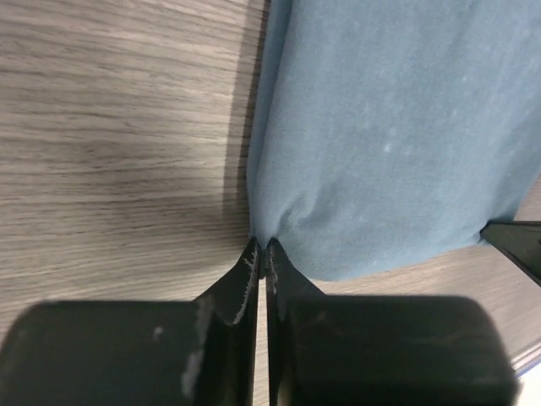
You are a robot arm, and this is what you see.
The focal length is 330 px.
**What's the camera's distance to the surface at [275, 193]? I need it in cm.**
~13.9 cm

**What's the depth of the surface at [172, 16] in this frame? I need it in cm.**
~10.0 cm

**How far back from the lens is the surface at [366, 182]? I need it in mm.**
~166 mm

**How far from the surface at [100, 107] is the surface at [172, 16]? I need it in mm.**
~36 mm

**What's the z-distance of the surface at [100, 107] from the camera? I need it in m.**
~0.100 m

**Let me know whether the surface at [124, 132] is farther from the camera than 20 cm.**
nope

